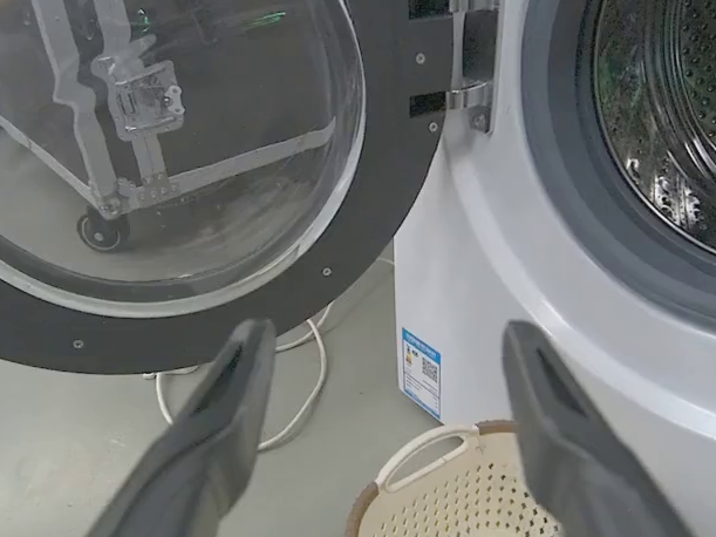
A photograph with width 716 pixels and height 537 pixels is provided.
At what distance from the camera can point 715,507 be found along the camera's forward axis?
0.42 meters

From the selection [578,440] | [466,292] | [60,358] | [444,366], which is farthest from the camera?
[444,366]

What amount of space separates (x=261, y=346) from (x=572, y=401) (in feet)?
0.17

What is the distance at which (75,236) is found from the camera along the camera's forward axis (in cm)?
36.3

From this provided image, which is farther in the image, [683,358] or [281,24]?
[683,358]

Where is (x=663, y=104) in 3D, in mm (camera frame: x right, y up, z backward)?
(384, 205, -721)

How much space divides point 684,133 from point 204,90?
63.1 centimetres

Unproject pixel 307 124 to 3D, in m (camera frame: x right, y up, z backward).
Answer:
(-0.032, 0.090, -0.372)

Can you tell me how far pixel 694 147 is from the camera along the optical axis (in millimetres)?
722

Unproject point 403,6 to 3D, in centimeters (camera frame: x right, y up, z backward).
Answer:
(3.3, 18.9, -42.8)

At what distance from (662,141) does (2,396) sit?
3.280ft

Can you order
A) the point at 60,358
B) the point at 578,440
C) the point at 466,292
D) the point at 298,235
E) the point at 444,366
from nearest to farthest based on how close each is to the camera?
the point at 578,440 → the point at 298,235 → the point at 60,358 → the point at 466,292 → the point at 444,366

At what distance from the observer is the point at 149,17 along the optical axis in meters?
0.32

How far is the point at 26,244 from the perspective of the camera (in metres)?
0.36

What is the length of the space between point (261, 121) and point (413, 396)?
48.4cm

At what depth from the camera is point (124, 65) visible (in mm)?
329

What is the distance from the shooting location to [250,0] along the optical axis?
0.33 metres

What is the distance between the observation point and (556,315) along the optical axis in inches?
20.22

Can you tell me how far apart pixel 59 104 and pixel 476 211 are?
1.150 feet

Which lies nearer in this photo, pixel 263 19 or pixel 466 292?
pixel 263 19

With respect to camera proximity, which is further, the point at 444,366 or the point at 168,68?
the point at 444,366

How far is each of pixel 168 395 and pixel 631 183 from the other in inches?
26.76

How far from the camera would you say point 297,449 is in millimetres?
740
